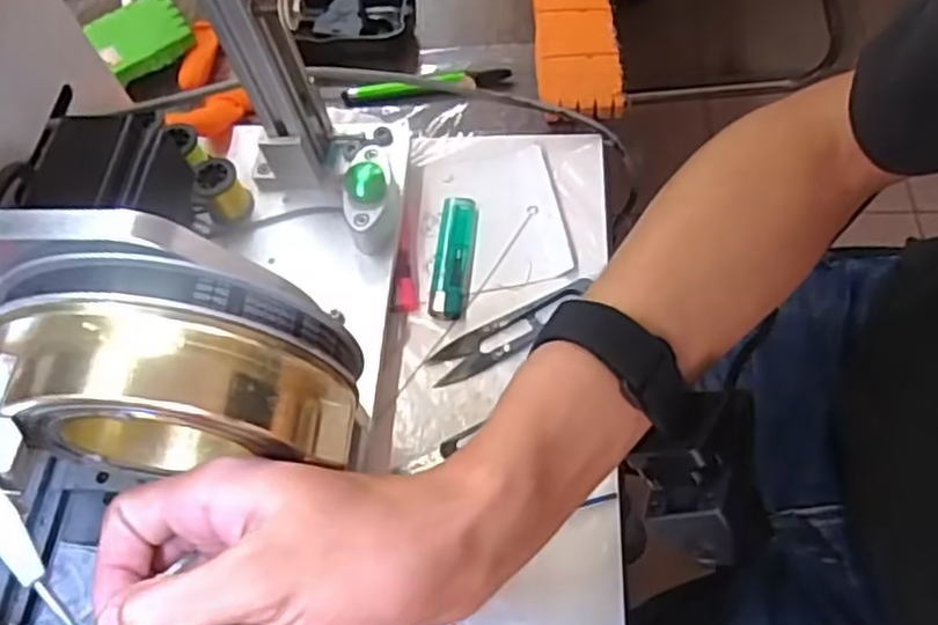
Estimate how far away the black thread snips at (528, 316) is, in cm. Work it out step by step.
Edge pixels: (423, 364), (591, 280)
Real size ~ 10.4 cm
Apparent size = sqrt((591 - 423)**2 + (364 - 280)**2) = 188 px
Focal length ~ 770 px
Depth = focal length * real size / apparent size = 770 * 10.4 / 188 = 42.6 cm
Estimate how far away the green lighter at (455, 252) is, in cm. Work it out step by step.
Edge pixels: (460, 197), (446, 320)
Real size ~ 7.4 cm
Apparent size = sqrt((460 - 446)**2 + (320 - 197)**2) = 124 px
Depth = focal length * real size / apparent size = 770 * 7.4 / 124 = 46.0 cm
